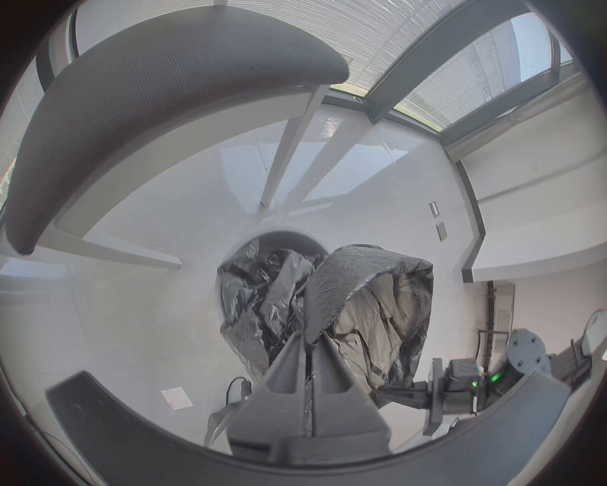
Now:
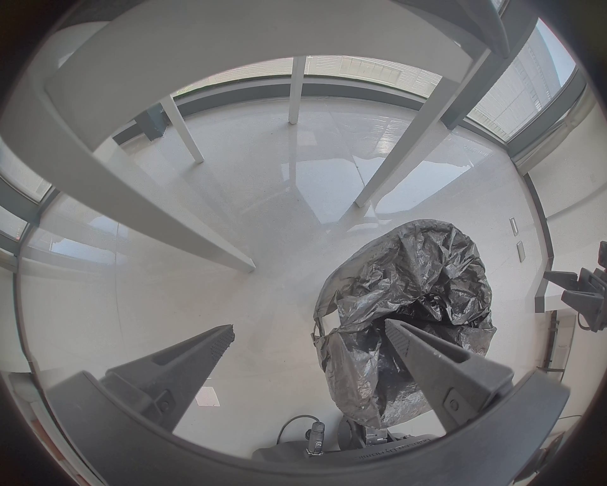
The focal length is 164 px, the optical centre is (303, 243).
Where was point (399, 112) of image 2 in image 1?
[321, 108]
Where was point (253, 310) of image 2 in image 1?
[185, 298]
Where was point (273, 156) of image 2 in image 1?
[192, 165]
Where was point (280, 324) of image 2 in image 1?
[207, 306]
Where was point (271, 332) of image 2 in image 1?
[202, 313]
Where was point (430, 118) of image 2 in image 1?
[290, 141]
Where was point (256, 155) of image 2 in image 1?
[178, 165]
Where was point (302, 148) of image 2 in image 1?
[218, 154]
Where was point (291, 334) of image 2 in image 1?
[217, 313]
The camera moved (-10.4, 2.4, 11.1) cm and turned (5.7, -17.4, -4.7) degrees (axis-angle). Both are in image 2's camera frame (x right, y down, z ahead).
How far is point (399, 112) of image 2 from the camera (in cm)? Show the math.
Match in image 1: (321, 108)
Lens distortion: too large to triangulate
Depth ≈ 58.6 cm
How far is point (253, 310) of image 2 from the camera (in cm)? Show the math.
Match in image 1: (185, 298)
Lens distortion: too large to triangulate
Depth ≈ 34.1 cm
